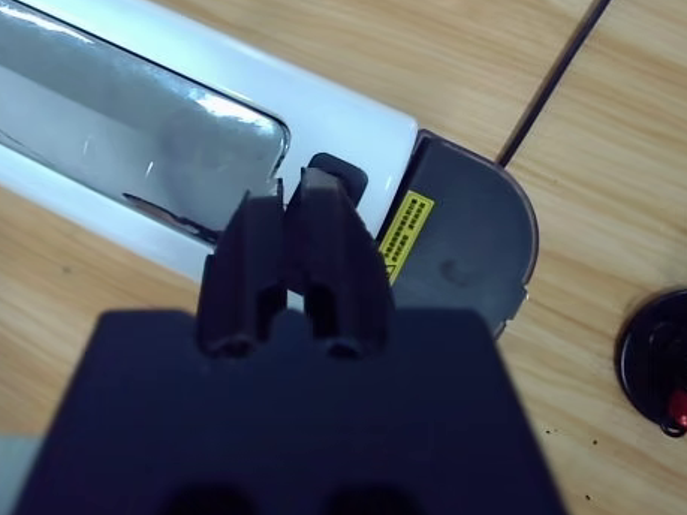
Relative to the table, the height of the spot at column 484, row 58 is 0.0 cm.
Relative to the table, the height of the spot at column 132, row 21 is 20.6 cm.
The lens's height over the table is 36.7 cm.
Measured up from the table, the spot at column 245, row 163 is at 22.1 cm.
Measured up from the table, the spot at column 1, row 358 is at 0.0 cm.
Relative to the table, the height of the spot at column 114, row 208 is 21.4 cm.
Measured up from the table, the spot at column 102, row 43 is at 21.5 cm.
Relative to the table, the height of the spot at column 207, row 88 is 21.6 cm.
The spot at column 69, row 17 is 21.2 cm above the table.
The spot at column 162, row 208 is 21.8 cm above the table.
